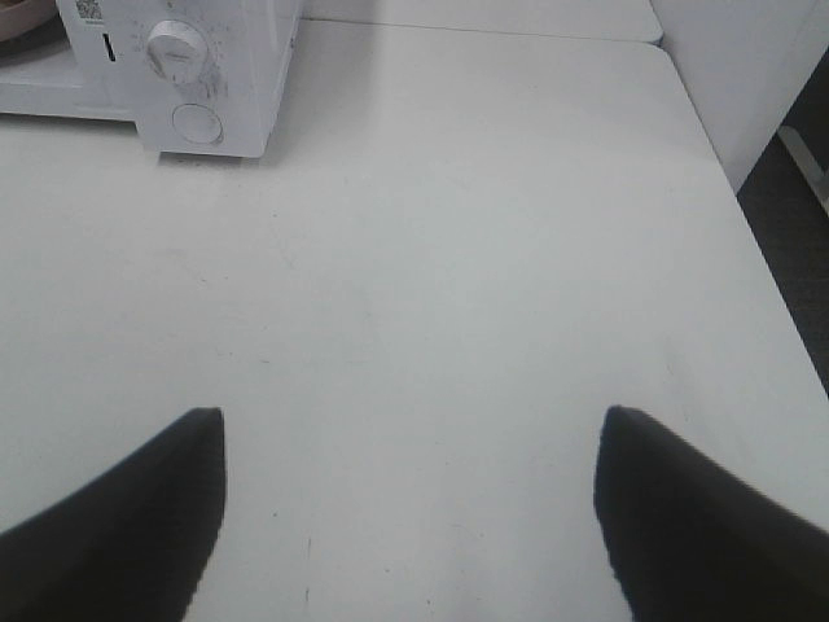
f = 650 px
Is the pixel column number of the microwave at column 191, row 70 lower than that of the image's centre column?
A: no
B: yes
B
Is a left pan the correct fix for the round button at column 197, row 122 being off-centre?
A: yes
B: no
A
